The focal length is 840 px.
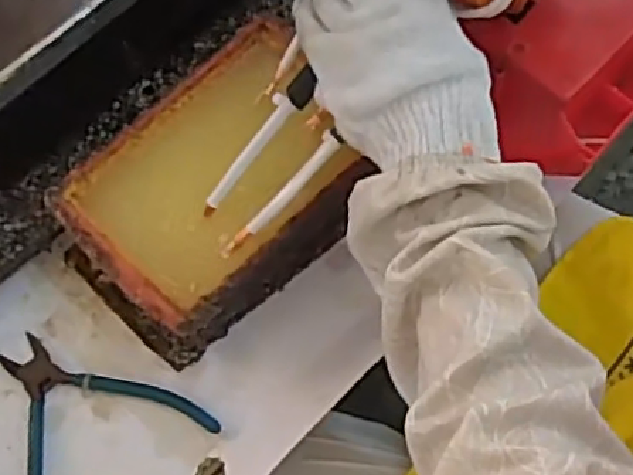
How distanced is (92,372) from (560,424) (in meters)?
0.330

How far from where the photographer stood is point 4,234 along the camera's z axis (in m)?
0.598

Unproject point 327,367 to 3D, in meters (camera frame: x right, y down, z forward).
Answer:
(0.008, 0.084, 0.533)

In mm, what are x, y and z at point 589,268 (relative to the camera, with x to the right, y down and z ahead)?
(198, 23, 597)

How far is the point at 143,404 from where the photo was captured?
547 millimetres

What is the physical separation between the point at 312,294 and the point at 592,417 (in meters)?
0.263

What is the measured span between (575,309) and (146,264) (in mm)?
298

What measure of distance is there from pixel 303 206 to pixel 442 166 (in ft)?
0.447

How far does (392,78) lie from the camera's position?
0.431 m

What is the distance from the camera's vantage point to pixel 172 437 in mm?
538

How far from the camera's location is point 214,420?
536mm

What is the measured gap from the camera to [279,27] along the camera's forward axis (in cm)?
58.0

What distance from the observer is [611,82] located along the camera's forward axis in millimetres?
529

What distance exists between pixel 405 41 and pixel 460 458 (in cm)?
21.4

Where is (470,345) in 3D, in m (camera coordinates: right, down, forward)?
(0.066, 0.046, 0.354)

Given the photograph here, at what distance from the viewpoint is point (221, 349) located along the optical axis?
1.869 feet

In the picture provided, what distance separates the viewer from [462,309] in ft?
1.213

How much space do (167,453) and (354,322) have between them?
14.5 centimetres
